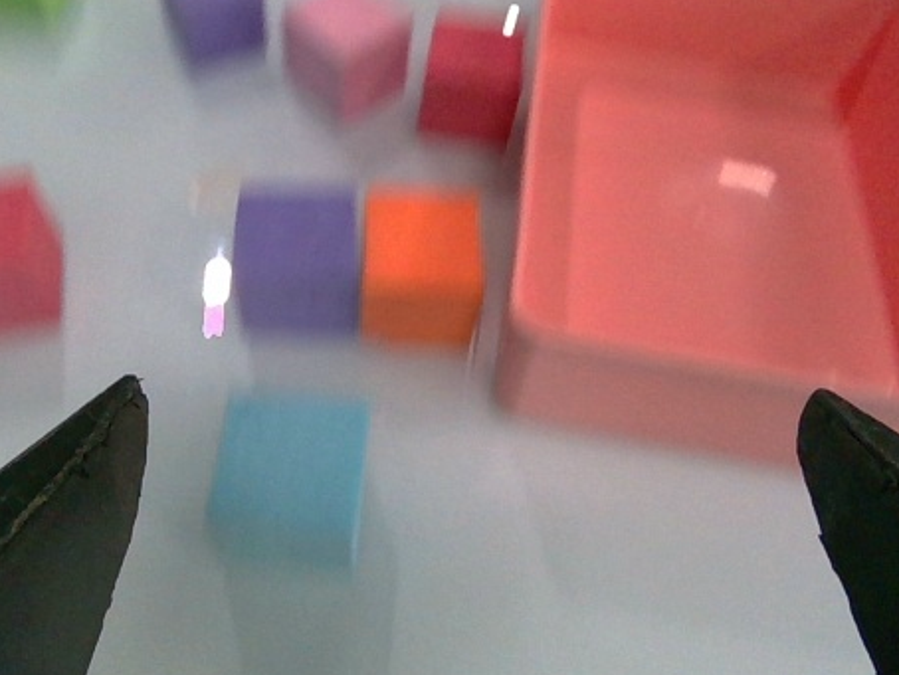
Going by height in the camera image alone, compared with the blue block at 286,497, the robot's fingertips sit higher.
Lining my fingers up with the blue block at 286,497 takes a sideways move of 5.7 cm to the left.
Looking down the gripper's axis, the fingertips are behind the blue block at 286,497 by 14.3 cm.
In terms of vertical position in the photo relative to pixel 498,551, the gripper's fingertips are further up.
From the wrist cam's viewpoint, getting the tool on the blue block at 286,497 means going down.
